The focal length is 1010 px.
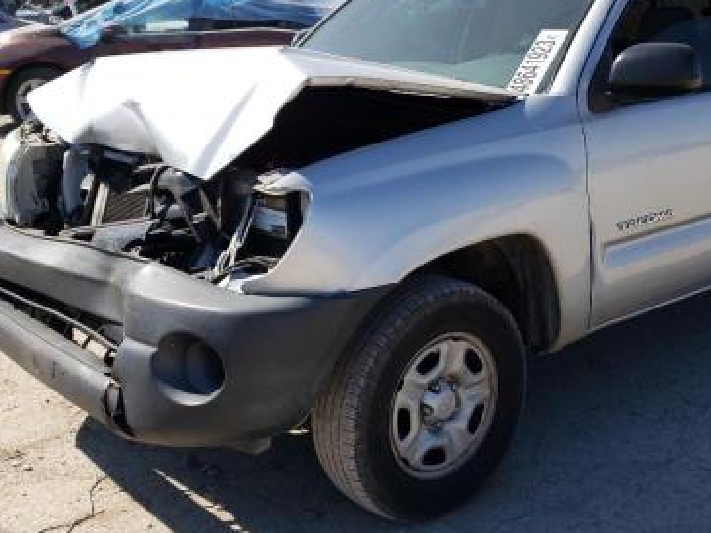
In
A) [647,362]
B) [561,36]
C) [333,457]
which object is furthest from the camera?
[647,362]

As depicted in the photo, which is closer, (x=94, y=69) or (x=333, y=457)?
(x=333, y=457)

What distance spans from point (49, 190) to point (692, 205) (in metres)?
2.61

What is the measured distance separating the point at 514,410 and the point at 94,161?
1.89 meters

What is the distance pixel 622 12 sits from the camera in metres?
3.78

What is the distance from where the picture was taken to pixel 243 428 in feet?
9.78

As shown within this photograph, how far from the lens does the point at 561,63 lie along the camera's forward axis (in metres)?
3.65

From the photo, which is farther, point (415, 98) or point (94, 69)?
point (94, 69)

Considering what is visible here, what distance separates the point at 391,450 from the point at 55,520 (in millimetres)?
1188

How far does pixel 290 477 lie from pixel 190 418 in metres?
0.91

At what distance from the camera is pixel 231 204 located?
3436mm

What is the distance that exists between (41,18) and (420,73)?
1931 centimetres

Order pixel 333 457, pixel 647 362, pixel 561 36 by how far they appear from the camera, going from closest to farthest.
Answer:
pixel 333 457, pixel 561 36, pixel 647 362

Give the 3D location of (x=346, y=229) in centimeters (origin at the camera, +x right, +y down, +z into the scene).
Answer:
(-2, -11, 297)

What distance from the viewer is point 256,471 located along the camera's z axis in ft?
12.6

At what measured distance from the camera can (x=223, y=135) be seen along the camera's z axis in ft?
10.4

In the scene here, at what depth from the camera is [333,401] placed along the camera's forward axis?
3115 mm

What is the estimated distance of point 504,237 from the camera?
3.43 m

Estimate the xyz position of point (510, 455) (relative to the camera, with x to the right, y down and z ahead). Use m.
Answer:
(0.59, 0.72, 3.84)

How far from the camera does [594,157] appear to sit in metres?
3.57

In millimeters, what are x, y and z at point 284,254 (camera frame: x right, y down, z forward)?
(-208, -36, 3015)

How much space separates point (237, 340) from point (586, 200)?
55.8 inches
